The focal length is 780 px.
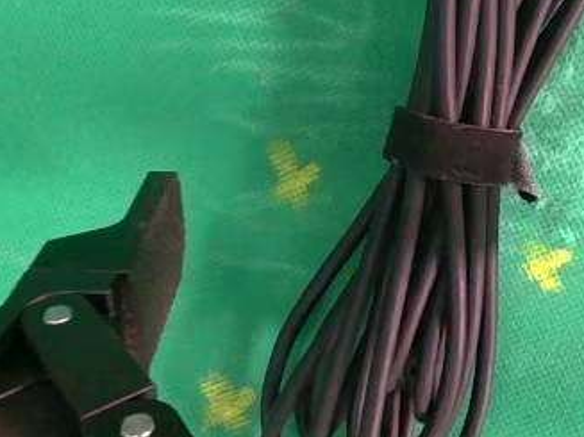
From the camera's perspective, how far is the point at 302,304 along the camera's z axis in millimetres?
188

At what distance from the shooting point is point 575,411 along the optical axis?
0.194 metres

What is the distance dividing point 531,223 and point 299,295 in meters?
0.059

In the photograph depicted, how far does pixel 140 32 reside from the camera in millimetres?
183

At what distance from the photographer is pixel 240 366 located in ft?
0.661

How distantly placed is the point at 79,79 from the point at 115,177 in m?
0.025

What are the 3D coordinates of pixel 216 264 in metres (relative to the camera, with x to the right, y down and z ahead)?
(-0.018, 0.011, 0.195)

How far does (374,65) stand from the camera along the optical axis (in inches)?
7.05

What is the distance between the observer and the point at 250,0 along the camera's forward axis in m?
0.179

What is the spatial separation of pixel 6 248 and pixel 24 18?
57mm

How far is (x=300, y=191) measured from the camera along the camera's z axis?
0.189 meters

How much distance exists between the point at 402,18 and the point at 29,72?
90 millimetres

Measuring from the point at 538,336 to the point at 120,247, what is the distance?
108 mm

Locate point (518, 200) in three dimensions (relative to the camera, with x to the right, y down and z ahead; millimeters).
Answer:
(54, -4, 183)

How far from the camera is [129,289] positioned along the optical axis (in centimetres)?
12.8

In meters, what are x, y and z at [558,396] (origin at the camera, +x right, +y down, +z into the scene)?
(0.067, 0.045, 0.193)

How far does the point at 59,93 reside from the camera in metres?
0.189

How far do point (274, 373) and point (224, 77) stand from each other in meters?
0.072
